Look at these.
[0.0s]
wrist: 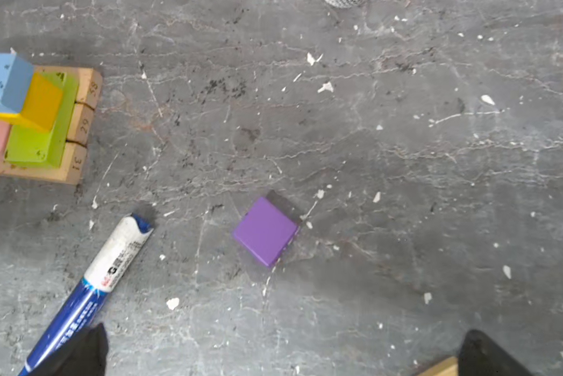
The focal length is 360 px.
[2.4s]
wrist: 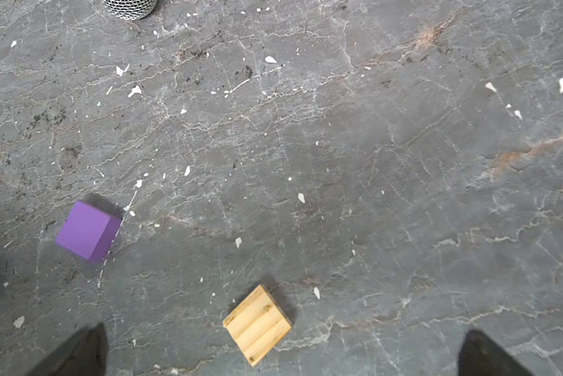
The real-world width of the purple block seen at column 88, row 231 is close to 33 mm.
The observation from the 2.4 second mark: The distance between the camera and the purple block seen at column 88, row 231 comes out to 241 mm.
